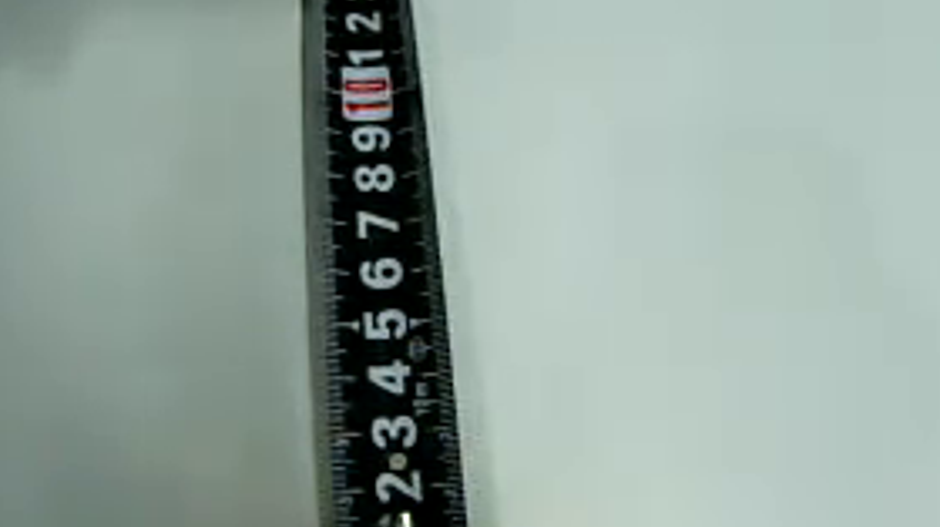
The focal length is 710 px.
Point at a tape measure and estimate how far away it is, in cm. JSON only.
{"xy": [387, 404], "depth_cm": 11.8}
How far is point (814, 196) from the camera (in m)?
0.147
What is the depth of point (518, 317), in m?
0.142
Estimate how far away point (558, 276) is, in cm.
14.4
